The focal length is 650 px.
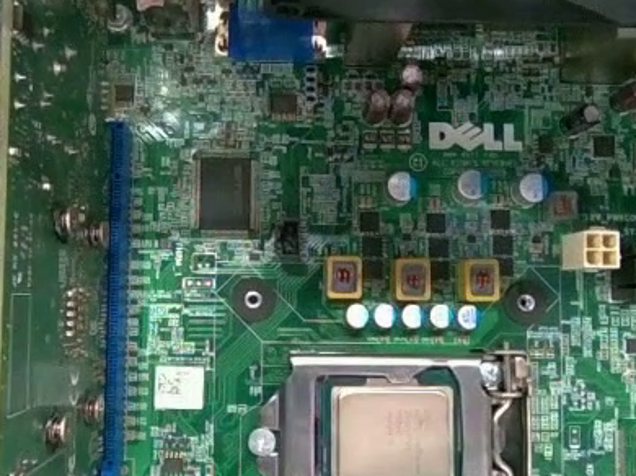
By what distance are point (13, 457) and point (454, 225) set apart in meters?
0.12

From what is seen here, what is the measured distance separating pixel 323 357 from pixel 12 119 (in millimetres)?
98

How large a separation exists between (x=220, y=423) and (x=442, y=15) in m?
0.11

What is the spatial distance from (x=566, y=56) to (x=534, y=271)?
60mm

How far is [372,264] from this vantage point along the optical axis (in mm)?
178

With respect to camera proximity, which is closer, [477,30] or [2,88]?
[2,88]

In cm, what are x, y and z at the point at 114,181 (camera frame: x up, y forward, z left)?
(1.5, 16.5, 5.3)

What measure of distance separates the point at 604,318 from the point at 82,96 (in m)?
0.15

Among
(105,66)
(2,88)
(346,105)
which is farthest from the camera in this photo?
(346,105)

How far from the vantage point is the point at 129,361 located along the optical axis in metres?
0.17

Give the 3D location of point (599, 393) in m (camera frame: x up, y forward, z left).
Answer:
(-0.043, 0.180, -0.077)

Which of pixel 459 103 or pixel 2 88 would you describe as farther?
pixel 459 103

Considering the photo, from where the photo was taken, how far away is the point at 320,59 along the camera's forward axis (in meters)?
0.18

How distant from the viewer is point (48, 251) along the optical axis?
0.12 metres

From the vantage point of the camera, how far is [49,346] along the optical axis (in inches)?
4.78

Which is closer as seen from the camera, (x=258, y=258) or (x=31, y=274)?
(x=31, y=274)

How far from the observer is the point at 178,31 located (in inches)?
7.03

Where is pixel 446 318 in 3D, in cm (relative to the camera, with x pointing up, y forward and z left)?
(-2.1, 17.1, -3.3)

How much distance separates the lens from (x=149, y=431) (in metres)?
0.17

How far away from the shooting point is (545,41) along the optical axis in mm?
188

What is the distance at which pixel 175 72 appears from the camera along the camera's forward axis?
0.18 m

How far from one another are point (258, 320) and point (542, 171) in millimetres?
89

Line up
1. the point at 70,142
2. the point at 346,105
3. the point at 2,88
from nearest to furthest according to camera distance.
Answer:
the point at 2,88, the point at 70,142, the point at 346,105
